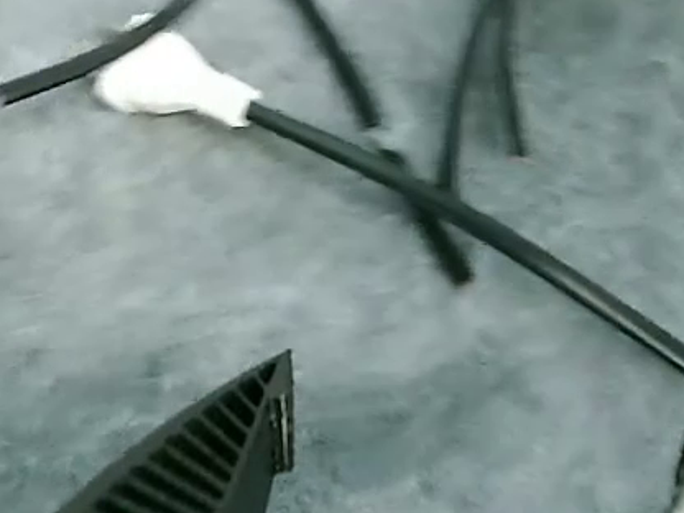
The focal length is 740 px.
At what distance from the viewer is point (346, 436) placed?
16.6cm

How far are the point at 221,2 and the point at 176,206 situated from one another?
0.184ft

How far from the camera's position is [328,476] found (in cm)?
16.5

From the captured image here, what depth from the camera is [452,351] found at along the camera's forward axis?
0.166 metres

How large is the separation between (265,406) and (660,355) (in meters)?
0.088

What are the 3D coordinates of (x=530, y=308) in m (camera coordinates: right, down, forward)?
(0.041, 0.011, 0.164)

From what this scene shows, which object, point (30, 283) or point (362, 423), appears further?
point (30, 283)

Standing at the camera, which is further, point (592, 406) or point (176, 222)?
point (176, 222)

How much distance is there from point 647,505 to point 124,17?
17.4 centimetres

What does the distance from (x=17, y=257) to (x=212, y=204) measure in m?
0.054

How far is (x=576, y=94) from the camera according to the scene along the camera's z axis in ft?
0.567

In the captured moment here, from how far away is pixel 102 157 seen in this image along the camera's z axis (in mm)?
193

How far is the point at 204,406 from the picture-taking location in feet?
0.363

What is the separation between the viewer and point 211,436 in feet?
0.348

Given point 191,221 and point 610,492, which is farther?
point 191,221

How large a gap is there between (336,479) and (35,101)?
0.419 ft

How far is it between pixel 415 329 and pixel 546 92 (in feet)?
0.206

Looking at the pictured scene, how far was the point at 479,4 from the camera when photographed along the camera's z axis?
0.181 m

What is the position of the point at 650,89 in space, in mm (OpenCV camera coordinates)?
(69, -37, 170)

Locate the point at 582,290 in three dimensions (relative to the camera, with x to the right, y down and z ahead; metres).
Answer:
(0.050, 0.007, 0.154)

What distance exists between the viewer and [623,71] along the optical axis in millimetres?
172
